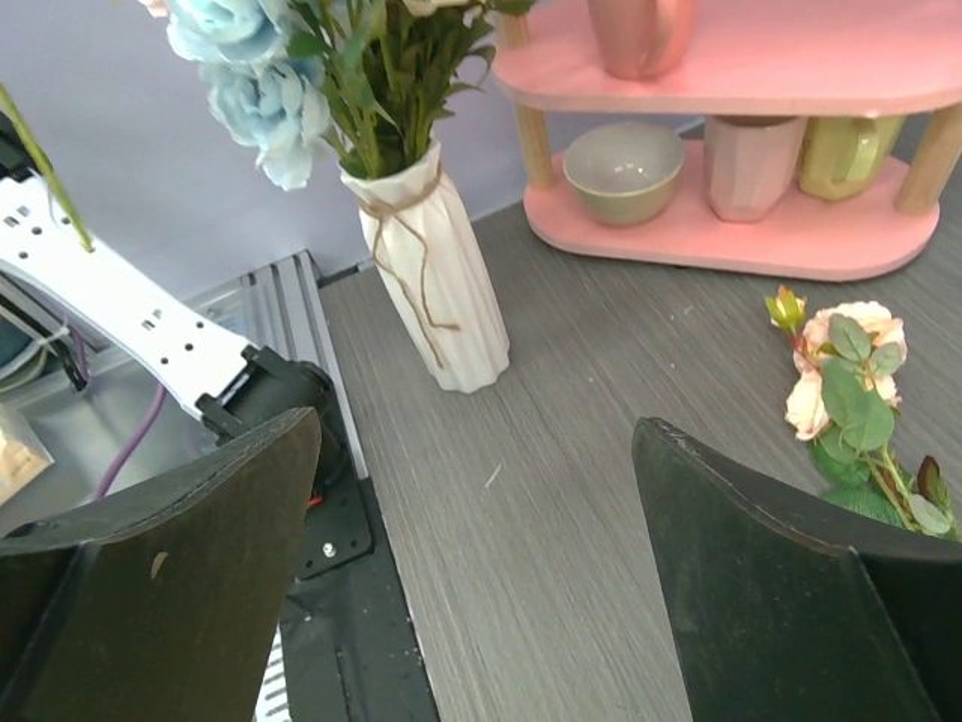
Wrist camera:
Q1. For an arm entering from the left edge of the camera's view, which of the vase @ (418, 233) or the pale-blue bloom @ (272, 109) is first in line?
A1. the pale-blue bloom

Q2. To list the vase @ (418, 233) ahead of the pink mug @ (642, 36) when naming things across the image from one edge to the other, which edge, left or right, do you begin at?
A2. left

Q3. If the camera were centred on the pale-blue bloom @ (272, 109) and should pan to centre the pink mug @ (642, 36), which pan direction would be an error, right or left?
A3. left

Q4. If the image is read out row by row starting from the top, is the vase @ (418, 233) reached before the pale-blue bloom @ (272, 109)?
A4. no

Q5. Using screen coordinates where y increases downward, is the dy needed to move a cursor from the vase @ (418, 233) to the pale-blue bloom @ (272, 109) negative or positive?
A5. negative

